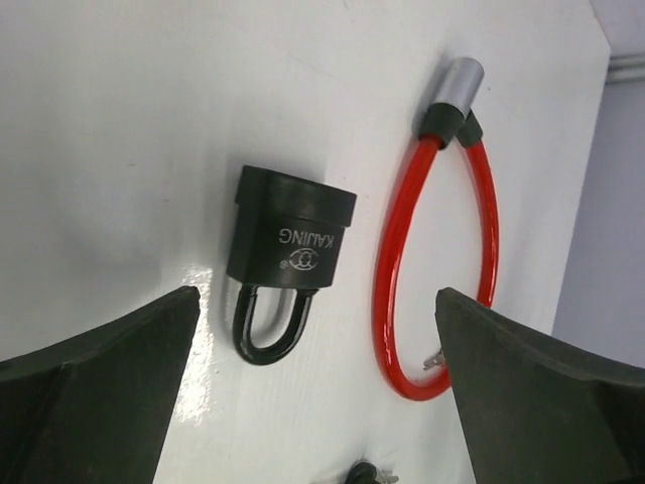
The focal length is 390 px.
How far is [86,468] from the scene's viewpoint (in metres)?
0.081

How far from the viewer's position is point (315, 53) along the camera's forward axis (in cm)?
18.8

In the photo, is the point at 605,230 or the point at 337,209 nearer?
the point at 337,209

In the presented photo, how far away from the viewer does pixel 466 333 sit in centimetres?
12.1

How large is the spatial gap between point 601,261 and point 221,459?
605 mm

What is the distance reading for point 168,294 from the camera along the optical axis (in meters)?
0.134

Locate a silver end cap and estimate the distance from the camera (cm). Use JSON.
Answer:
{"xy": [461, 79], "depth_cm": 24.7}

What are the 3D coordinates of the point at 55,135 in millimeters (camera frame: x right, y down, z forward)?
(-86, -35, 123)

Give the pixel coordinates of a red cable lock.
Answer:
(388,252)

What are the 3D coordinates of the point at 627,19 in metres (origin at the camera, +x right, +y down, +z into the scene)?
(0.362, -0.272, 0.465)

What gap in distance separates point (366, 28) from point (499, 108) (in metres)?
0.174

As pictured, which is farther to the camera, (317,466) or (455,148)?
(455,148)

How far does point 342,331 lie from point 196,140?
137 mm

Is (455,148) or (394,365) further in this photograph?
(455,148)

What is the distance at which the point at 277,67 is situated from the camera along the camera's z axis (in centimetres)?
17.5

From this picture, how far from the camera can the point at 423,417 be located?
1.075ft

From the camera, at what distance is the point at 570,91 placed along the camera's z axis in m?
0.443

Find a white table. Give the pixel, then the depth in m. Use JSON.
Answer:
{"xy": [121, 121], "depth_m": 0.135}

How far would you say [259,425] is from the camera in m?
0.202

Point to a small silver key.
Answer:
[435, 359]

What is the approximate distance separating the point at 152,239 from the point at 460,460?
0.393 meters

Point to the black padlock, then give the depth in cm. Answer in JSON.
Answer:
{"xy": [292, 247], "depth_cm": 16.5}
